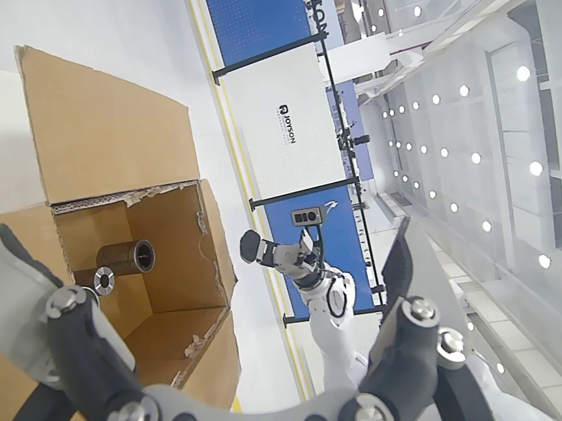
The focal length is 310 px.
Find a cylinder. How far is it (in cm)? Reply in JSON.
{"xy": [124, 257], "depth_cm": 45.8}
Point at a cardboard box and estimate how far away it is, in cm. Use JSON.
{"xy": [118, 164], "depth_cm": 31.0}
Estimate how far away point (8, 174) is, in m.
0.363
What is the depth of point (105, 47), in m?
1.573
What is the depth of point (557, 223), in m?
4.394
